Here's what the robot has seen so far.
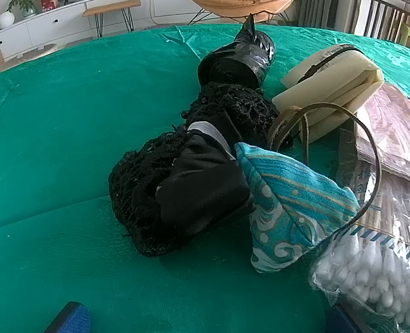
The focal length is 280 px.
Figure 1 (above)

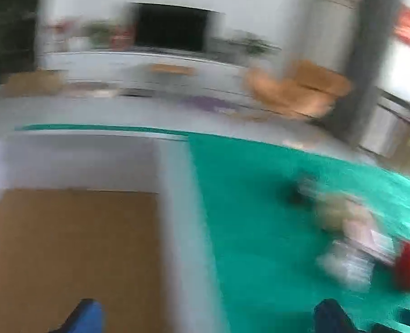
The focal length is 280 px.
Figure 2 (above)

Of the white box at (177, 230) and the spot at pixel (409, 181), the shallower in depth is the white box at (177, 230).
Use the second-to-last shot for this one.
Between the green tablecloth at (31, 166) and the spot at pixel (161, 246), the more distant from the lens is the green tablecloth at (31, 166).
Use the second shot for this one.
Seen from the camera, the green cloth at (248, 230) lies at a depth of 16.4 inches.
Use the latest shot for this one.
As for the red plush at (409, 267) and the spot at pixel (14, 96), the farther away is the spot at pixel (14, 96).
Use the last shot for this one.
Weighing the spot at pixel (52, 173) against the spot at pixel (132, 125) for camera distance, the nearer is the spot at pixel (52, 173).
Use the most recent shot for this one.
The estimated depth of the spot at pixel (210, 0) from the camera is 101.2 inches.
